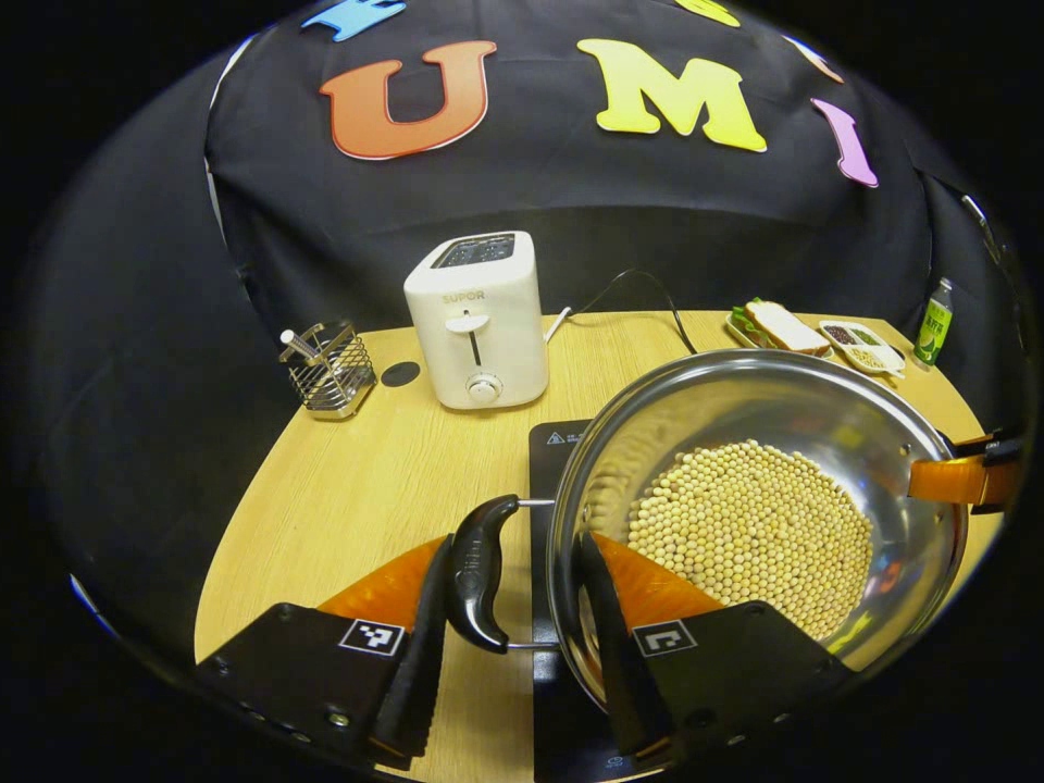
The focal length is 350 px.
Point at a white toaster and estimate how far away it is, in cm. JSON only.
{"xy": [472, 284], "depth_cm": 26.5}
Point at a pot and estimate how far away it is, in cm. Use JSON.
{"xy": [719, 398], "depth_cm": 19.4}
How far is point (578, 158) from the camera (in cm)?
42.4
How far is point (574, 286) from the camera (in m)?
0.558
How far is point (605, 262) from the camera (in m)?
0.534
